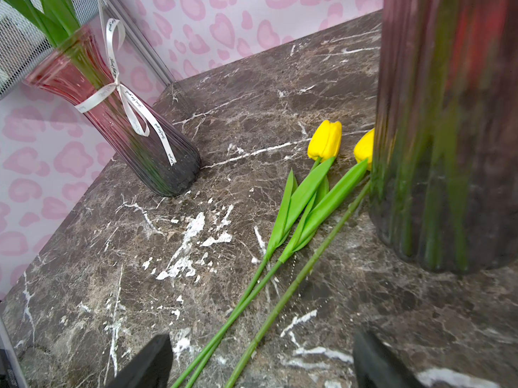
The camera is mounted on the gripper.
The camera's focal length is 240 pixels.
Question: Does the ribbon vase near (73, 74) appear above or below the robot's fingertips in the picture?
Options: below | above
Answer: above

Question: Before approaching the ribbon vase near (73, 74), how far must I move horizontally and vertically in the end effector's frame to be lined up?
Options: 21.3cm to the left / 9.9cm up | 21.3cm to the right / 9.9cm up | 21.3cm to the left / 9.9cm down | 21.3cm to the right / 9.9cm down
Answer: 21.3cm to the left / 9.9cm up

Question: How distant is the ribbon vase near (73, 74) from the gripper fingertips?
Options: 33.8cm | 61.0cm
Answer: 33.8cm

